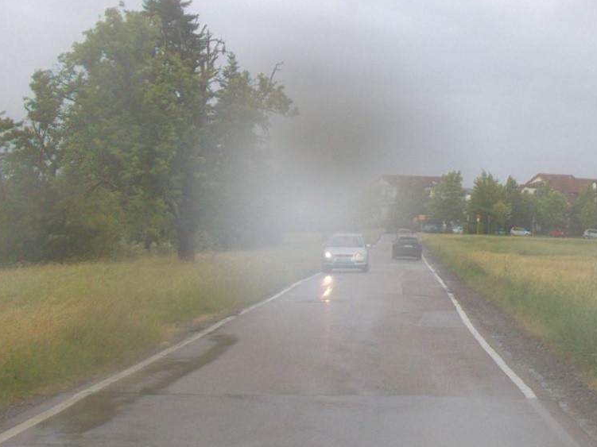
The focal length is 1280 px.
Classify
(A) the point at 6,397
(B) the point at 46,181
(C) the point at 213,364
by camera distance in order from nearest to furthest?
1. (A) the point at 6,397
2. (C) the point at 213,364
3. (B) the point at 46,181

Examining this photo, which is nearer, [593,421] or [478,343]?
[593,421]

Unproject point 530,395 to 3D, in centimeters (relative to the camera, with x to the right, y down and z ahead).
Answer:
(230, 164, 1259)

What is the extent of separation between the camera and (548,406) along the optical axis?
11.8 metres

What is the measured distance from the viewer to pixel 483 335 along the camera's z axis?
19566 millimetres

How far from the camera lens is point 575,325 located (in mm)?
16312

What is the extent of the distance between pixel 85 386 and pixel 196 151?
31.5 meters

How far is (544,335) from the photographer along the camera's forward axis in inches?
738

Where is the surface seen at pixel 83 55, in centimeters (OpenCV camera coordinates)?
(-769, -576, 4786)

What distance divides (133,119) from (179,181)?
2.86 meters

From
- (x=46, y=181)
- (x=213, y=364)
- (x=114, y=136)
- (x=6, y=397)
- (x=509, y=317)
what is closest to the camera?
(x=6, y=397)

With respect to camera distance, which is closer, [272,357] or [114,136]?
[272,357]

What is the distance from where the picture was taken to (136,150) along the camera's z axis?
144ft

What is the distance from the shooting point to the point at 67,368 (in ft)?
47.2

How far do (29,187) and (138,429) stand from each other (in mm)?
47812

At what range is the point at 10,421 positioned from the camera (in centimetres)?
1114

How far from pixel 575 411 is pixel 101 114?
35.9 m

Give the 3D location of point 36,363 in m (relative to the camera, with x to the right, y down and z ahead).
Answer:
(-2.63, 1.36, 13.53)

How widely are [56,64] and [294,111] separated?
8998mm

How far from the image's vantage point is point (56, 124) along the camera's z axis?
56261mm

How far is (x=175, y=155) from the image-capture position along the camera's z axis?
44185 mm

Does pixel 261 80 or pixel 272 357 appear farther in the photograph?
pixel 261 80

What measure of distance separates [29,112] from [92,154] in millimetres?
12681
